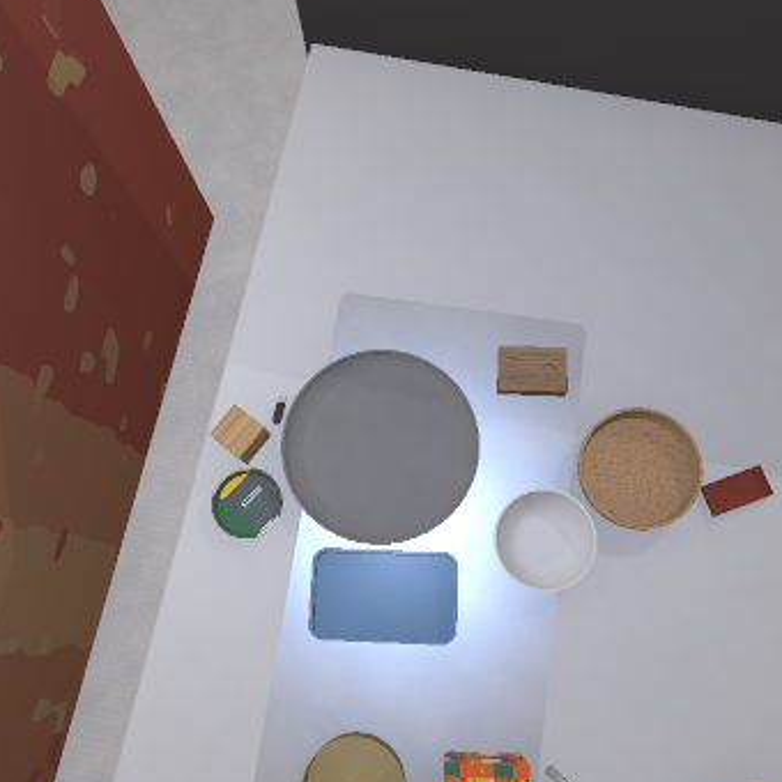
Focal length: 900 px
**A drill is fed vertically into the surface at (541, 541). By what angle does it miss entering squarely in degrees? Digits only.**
0

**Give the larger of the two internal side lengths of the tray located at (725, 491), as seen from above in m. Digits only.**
0.069

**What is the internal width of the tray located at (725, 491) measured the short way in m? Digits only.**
0.034

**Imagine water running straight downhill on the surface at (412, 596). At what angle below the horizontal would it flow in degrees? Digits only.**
0

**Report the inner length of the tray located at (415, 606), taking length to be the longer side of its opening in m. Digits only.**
0.155

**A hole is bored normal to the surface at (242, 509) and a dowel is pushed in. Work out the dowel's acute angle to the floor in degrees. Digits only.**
90

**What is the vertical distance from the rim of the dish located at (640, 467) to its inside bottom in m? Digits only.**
0.023

